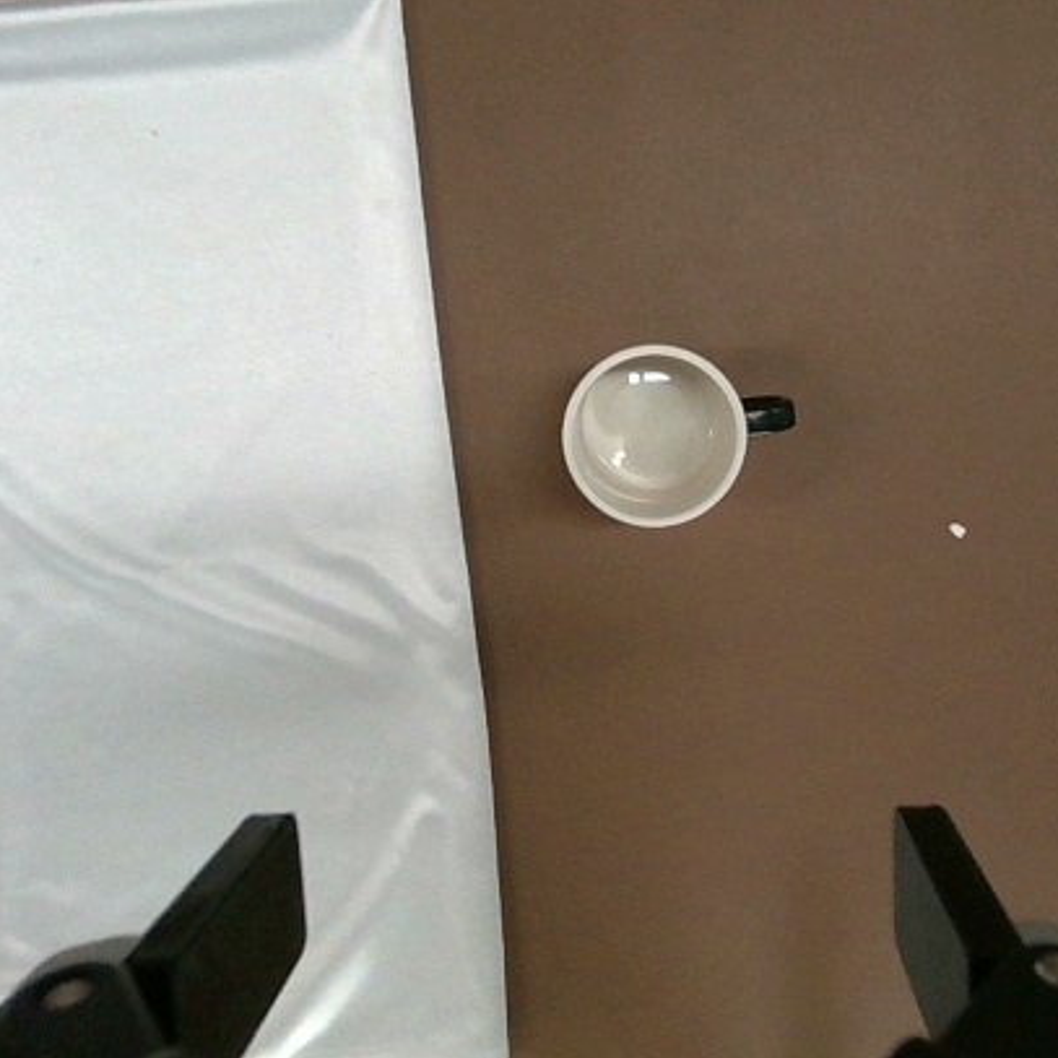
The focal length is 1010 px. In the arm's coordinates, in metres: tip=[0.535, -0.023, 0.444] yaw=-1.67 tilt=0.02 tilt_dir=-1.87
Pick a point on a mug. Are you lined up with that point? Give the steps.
Mug: at (656, 427)
Going straight down, the gripper lands at: (629, 472)
Gap right in the image ≈ 0.017 m
Gap up in the image ≈ 0.026 m
Image right, in the arm's axes = (cos(yaw), sin(yaw)) = (cos(-1.67), sin(-1.67)) = (-0.099, -0.995)
Image up, in the arm's axes = (-sin(yaw), cos(yaw)) = (0.995, -0.099)
Move = gap right * image right + gap up * image up = 0.017 * (-0.099, -0.995) + 0.026 * (0.995, -0.099) = (0.024, -0.019) m
Goal = tip + move = (0.535, -0.023) + (0.024, -0.019) = (0.559, -0.042) m
Distance to move = sqrt(0.024^2 + (-0.019)^2) = 0.031 m
Lined up (within 0.02 m)? 0.031 >= 0.02, so no
